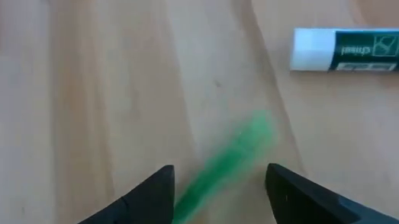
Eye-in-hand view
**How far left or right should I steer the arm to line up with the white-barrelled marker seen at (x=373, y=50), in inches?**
From here, 2.2 in to the right.

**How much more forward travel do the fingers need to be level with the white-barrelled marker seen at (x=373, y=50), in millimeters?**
6 mm in the pointing direction.

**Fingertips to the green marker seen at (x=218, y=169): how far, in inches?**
About 0.2 in straight-line.

